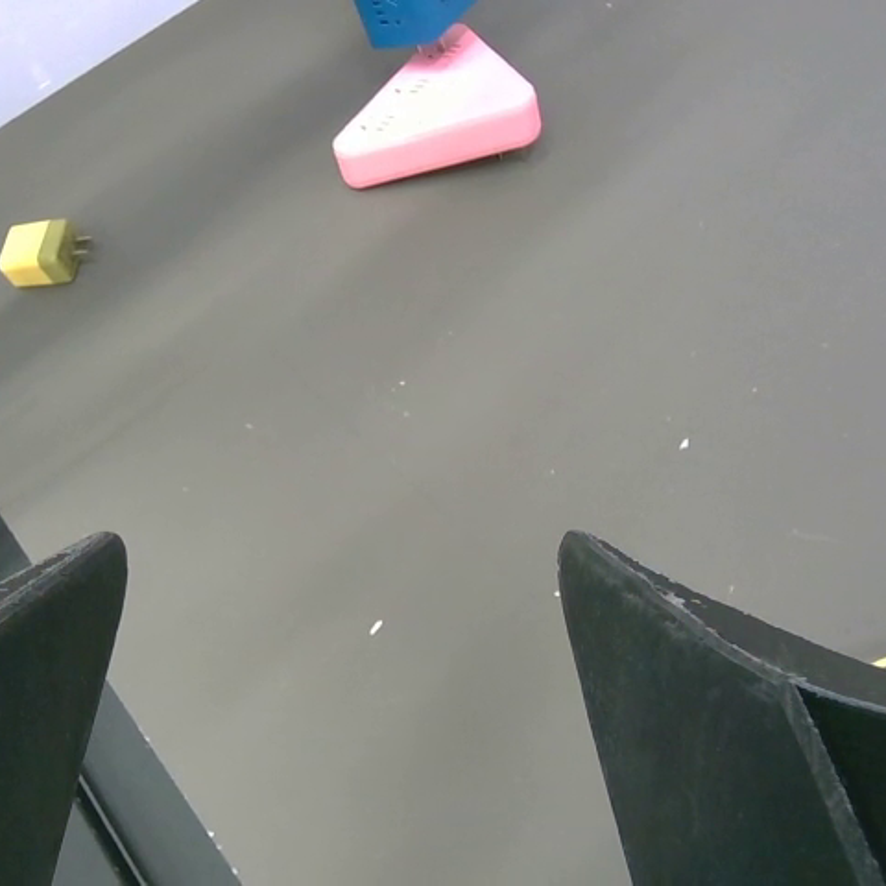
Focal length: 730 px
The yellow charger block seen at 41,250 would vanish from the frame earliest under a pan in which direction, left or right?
Right
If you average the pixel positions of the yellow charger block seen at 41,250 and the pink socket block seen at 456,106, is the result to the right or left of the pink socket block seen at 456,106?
Left
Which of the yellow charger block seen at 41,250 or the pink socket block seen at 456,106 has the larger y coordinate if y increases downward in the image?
The yellow charger block
